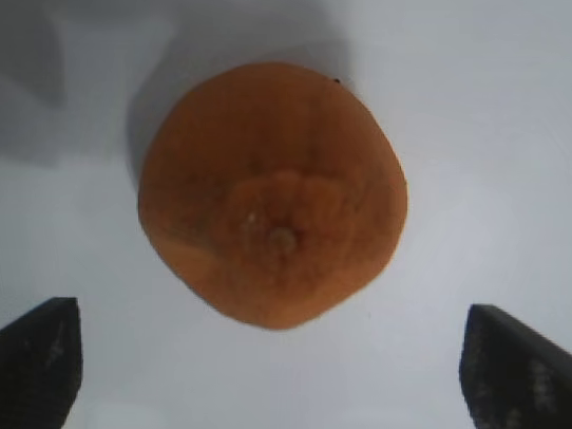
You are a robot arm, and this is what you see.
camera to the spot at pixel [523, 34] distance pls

13.8cm

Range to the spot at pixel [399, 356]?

16.6cm

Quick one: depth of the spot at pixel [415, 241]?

15.5cm

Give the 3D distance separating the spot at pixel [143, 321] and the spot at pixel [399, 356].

7.8cm

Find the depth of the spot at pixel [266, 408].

17.2cm

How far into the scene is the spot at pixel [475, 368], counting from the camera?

11.7cm

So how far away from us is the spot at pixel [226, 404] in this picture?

17.2cm

